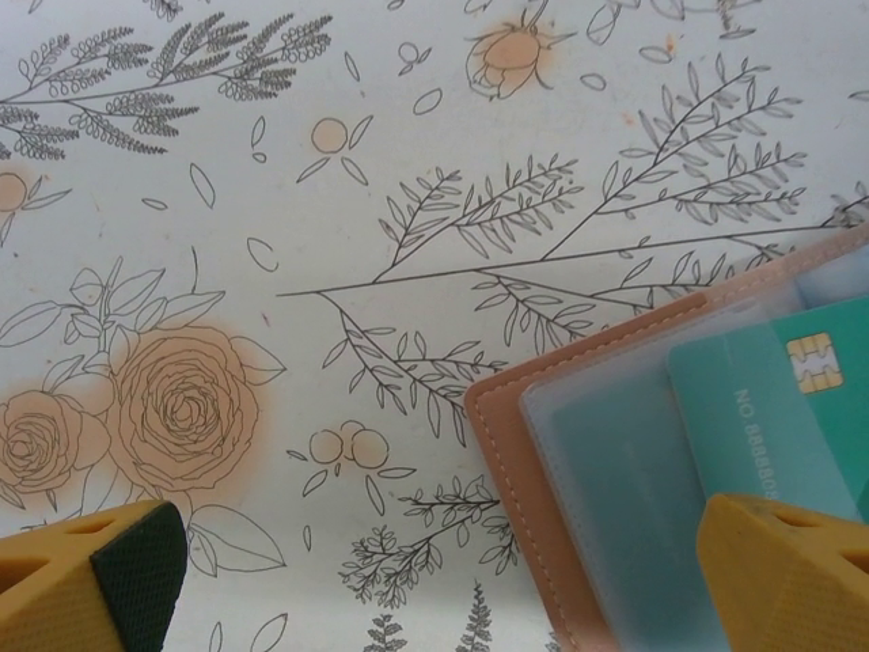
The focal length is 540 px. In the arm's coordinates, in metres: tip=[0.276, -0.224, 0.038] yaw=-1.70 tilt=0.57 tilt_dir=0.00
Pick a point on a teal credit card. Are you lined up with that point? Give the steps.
Teal credit card: pixel (770, 394)
Spot straight below the gripper: (451, 493)
Offset right in the image: about 0.068 m
Offset up in the image: about 0.022 m
Image right, in the arm's axes = (cos(yaw), sin(yaw)) = (cos(-1.70), sin(-1.70)) = (-0.129, -0.992)
Image up, in the arm's axes = (-sin(yaw), cos(yaw)) = (0.992, -0.129)
Move = offset right * image right + offset up * image up = 0.068 * (-0.129, -0.992) + 0.022 * (0.992, -0.129) = (0.013, -0.070) m
New position = tip + move = (0.276, -0.224) + (0.013, -0.070) = (0.289, -0.294) m
Length of the move = sqrt(0.013^2 + (-0.070)^2) = 0.071 m
Lined up (within 0.02 m)? 0.071 >= 0.02, so no
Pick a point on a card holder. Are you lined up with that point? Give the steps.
Card holder: pixel (557, 488)
Spot straight below the gripper: (451, 493)
Offset right in the image: about 0.024 m
Offset up in the image: about 0.002 m
Image right, in the arm's axes = (cos(yaw), sin(yaw)) = (cos(-1.70), sin(-1.70)) = (-0.129, -0.992)
Image up, in the arm's axes = (-sin(yaw), cos(yaw)) = (0.992, -0.129)
Move = offset right * image right + offset up * image up = 0.024 * (-0.129, -0.992) + 0.002 * (0.992, -0.129) = (-0.001, -0.024) m
New position = tip + move = (0.276, -0.224) + (-0.001, -0.024) = (0.275, -0.248) m
Length of the move = sqrt((-0.001)^2 + (-0.024)^2) = 0.024 m
Lined up (within 0.02 m)? 0.024 >= 0.02, so no
